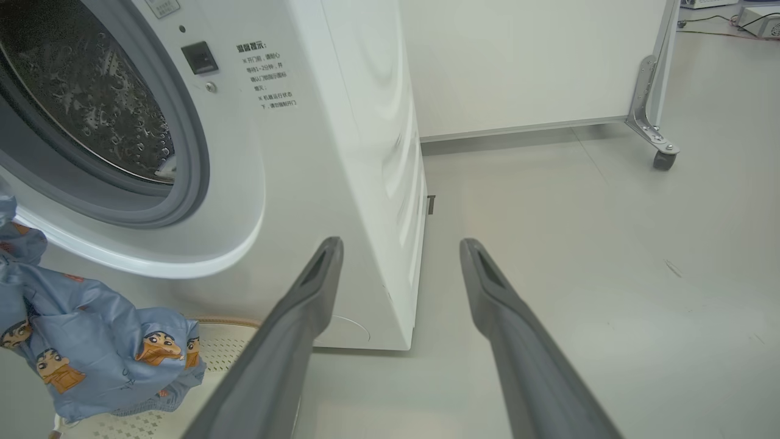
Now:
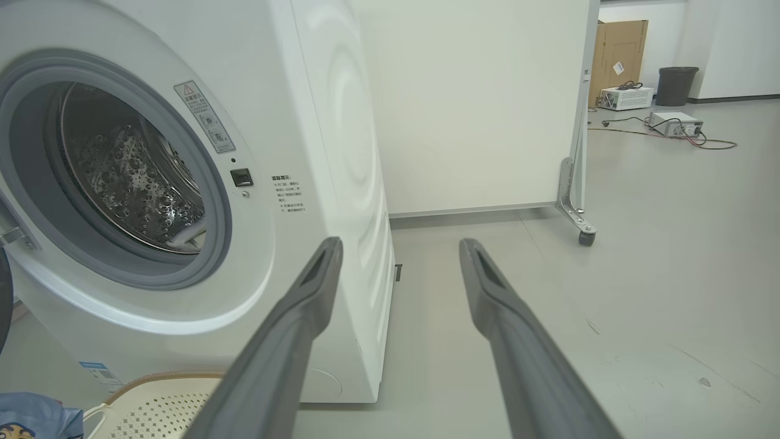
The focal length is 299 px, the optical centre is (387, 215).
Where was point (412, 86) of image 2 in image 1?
out of view
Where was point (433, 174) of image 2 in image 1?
[473, 85]
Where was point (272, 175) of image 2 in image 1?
[237, 43]
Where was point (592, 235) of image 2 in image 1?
[672, 157]
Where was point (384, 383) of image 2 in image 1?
[418, 328]
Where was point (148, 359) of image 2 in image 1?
[156, 302]
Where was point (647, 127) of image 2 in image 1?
[734, 28]
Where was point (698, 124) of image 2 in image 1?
out of view
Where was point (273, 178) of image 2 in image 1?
[239, 48]
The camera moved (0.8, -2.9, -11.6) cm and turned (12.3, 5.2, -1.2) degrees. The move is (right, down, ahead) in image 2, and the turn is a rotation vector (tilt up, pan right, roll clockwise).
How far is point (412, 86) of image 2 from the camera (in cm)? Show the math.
Same point in image 1: out of view, so can't triangulate
Estimated depth ≈ 85.2 cm
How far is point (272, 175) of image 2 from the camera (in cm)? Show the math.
Same point in image 1: (237, 43)
Lens distortion: small
Corrected for the turn = (237, 43) rotated by (-12.3, -5.2, 1.2) degrees = (221, 111)
Disparity in y = 111 − 175 = -64 px
Pixels from centre = 111 − 215 = -104 px
Depth = (focal length × move down − pixels from centre × move ahead) ÷ disparity = (299 × (-2.9) − (-104) × (-11.6)) ÷ (-64) = (-867.1 − 1206.4) ÷ (-64) = -2073.5 ÷ (-64) = 32.4 cm
